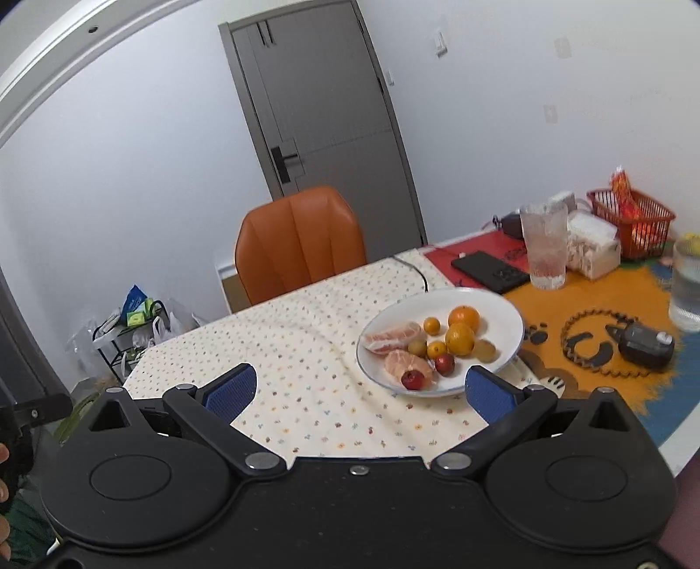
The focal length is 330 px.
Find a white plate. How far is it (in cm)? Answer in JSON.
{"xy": [502, 327], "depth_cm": 38.2}
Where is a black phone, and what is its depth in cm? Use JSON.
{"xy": [497, 275], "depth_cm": 52.1}
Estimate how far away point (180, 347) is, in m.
0.654
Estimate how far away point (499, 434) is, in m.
0.065
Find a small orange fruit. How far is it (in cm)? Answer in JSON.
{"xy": [460, 336], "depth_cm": 36.9}
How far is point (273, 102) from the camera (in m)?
1.705
